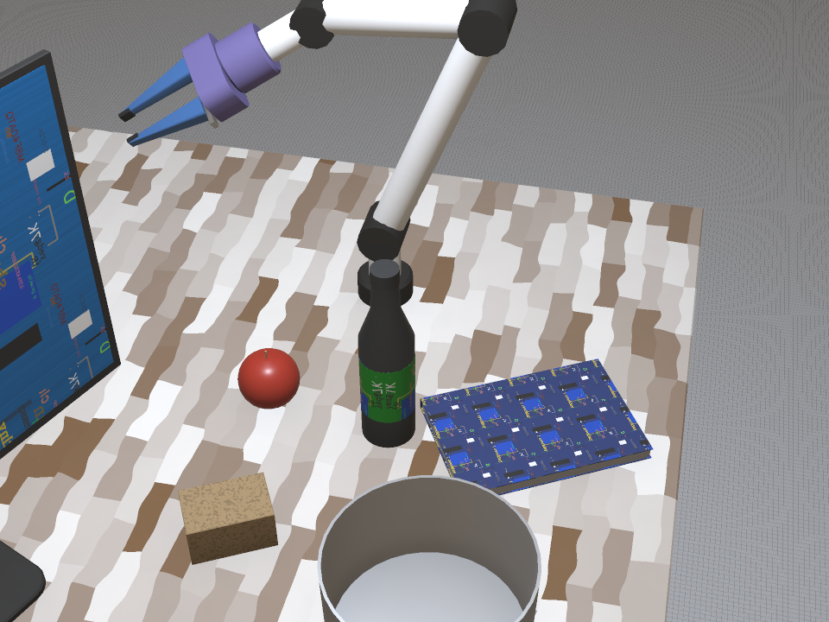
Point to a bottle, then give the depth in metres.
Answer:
(387, 362), 1.259 metres

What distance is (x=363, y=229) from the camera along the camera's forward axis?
1446 millimetres

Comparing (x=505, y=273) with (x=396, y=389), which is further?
(x=505, y=273)

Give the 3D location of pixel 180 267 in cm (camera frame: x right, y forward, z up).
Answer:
(-30.3, 158.2, 5.7)

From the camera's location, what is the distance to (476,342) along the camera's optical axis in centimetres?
147.2

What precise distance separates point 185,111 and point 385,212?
263 millimetres

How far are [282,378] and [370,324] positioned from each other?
0.16m

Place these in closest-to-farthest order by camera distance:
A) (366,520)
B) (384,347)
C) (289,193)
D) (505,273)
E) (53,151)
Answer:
1. (53,151)
2. (366,520)
3. (384,347)
4. (505,273)
5. (289,193)

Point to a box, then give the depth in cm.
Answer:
[228,517], 120.9 cm

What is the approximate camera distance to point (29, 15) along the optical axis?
3632 mm

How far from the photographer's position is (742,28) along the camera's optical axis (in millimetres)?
3555

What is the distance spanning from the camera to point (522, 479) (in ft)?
4.23

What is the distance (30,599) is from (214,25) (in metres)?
2.65

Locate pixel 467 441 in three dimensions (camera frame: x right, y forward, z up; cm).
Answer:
(5.8, 133.1, -14.3)

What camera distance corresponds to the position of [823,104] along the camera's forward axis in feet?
10.64

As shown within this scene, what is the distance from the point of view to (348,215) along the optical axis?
166.4cm

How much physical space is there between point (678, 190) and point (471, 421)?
175.2cm

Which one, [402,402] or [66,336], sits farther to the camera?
[402,402]

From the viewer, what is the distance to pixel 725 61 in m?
3.42
